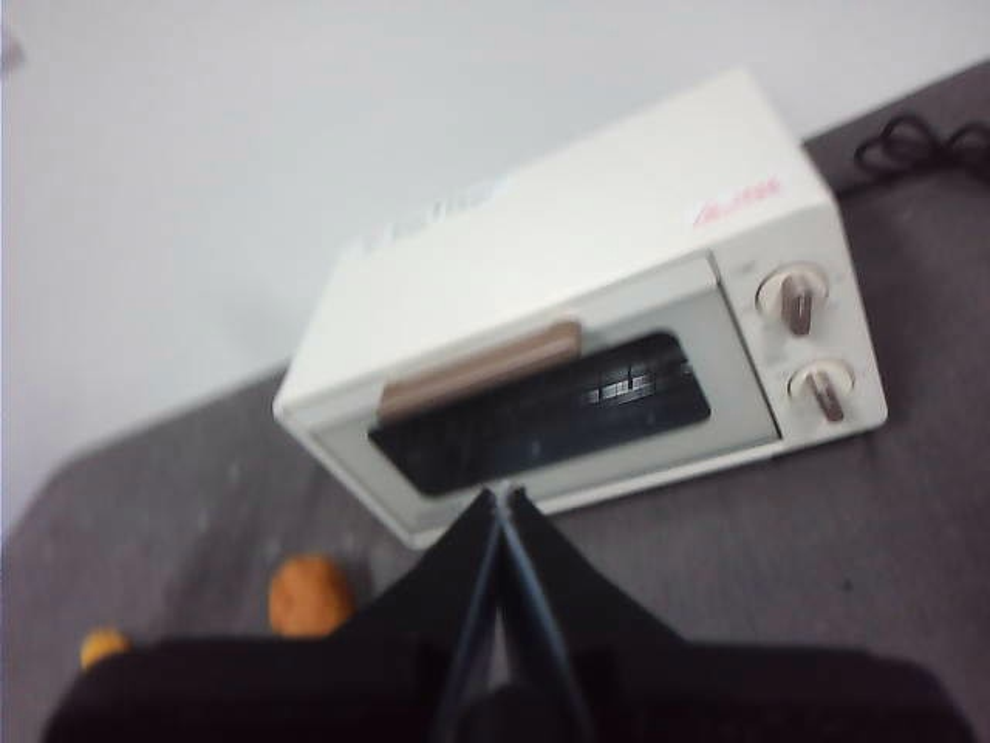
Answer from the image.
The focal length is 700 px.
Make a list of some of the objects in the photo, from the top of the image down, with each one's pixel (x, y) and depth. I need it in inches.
1. black power cord: [907, 146], 25.1 in
2. white toaster oven: [665, 293], 15.3 in
3. orange round object: [310, 595], 21.4 in

